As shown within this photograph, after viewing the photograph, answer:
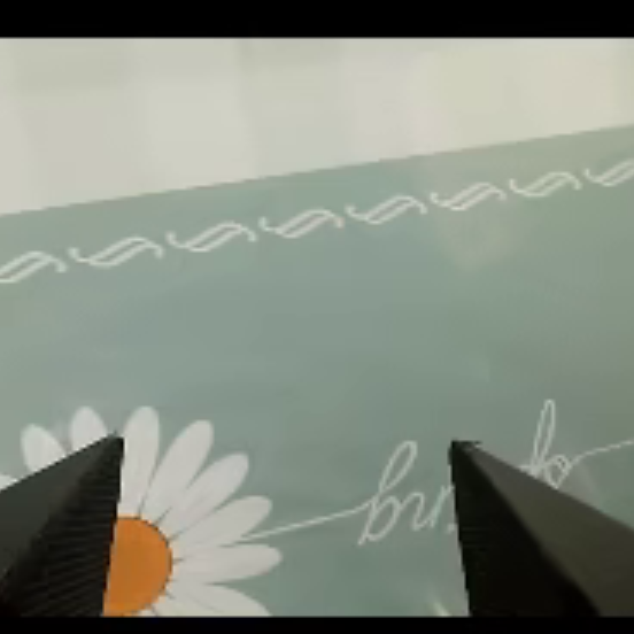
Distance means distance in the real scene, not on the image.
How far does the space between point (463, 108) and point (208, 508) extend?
182 mm

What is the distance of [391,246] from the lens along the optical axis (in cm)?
32.0

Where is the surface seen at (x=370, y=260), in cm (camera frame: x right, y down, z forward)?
(2.0, -2.2, 31.8)

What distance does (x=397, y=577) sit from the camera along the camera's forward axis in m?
0.327

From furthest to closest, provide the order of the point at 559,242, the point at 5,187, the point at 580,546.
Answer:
the point at 559,242 > the point at 5,187 > the point at 580,546

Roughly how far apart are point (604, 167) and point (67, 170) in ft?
0.702

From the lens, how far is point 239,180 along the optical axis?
0.302 m

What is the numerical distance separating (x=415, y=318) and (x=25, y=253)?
14.6 centimetres

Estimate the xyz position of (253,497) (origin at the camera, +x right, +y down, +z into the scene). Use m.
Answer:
(-0.024, 0.068, 0.308)

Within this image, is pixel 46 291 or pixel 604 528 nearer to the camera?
pixel 604 528

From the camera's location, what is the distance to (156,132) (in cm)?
29.2

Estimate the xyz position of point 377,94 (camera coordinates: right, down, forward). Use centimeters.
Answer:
(2.3, -8.4, 31.6)

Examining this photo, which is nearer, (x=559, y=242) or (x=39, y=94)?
(x=39, y=94)

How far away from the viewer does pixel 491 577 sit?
0.103 m

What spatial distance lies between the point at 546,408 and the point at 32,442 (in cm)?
20.2

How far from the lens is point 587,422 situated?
0.349 meters

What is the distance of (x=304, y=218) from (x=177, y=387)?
0.257ft

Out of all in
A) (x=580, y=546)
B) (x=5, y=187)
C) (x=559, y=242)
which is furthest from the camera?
(x=559, y=242)

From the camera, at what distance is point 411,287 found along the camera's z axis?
323 millimetres

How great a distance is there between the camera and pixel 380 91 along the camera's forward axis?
316mm

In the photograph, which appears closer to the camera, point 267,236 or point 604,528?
point 604,528

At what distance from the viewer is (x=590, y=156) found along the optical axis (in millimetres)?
344

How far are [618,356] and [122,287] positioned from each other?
0.680 feet
